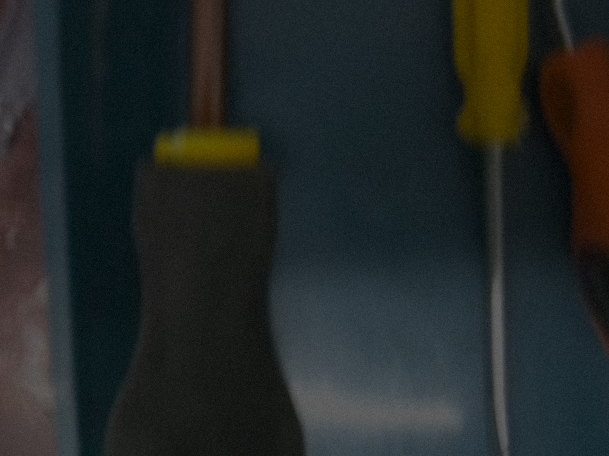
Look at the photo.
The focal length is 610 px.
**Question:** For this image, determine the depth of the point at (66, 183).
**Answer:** 121 millimeters.

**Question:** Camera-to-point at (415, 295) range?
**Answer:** 186 millimeters.

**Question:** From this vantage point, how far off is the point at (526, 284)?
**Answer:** 183 millimeters.

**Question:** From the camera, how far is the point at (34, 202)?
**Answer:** 189 millimeters.

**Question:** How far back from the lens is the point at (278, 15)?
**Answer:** 174 millimeters.

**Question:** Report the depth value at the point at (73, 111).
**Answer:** 121 millimeters.

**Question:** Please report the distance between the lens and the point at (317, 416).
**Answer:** 192 millimeters.

